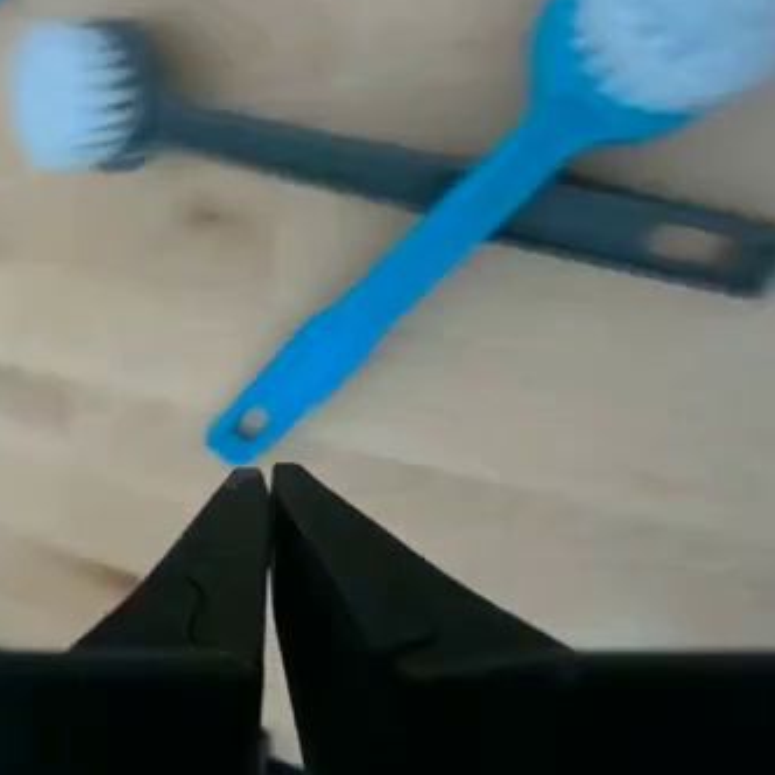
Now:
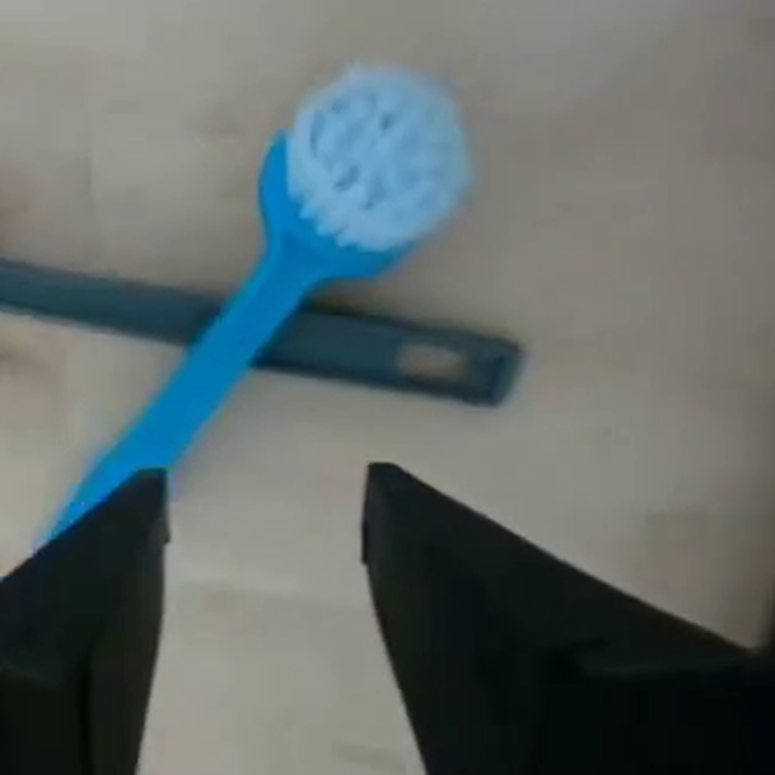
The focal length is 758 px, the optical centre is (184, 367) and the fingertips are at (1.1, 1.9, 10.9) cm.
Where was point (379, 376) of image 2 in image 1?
[627, 258]
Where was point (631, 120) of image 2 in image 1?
out of view
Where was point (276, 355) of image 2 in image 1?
[517, 228]
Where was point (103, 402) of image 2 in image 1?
[317, 268]
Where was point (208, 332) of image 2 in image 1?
[447, 199]
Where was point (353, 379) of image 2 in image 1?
[597, 258]
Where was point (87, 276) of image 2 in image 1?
[319, 133]
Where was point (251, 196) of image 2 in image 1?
[517, 52]
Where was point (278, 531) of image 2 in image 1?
[479, 411]
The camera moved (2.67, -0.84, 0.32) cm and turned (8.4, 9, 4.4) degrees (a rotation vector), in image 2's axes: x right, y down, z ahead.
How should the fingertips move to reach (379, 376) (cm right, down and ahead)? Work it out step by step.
In image 1: (627, 258)
Lens distortion: small
Corrected for the turn = (627, 258) rotated by (-8.4, -9, -4.4) degrees = (471, 347)
Parallax in x = 471 - 379 = 92 px
Pixels from centre = 471 - 184 = 287 px
Depth = (focal length · move right - pixels from centre · move ahead) / parallax = (758 · 2.67 - 287 · 0.32) / 92 = (2023.86 - 91.84) / 92 = 1932.02 / 92 = 21.0 cm
Right of the camera = (x - centre x) · depth / focal length = (379 - 184) · 21.0 / 758 = 5.4 cm
Down from the camera = (y - centre y) · depth / focal length = (376 - 367) · 21.0 / 758 = 0.2 cm
Offset = (right, down, depth) - fingertips = (5.4, 0.2, 21.0) - (1.1, 1.9, 10.9) = (4.3, -1.7, 10.1) cm
If I closed now, would that point be between the fingertips? no
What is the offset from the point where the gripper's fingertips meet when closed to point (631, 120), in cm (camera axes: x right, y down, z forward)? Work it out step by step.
In image 1: out of view, so can't triangulate
Depth ≈ 17.1 cm
Right of the camera ≈ 10.2 cm
Down from the camera ≈ -5.7 cm
Offset = (right, down, depth) - fingertips = (10.2, -5.7, 17.1) - (1.1, 1.9, 10.9) = (9.1, -7.6, 6.2) cm
If I closed now, would that point be between the fingertips? no
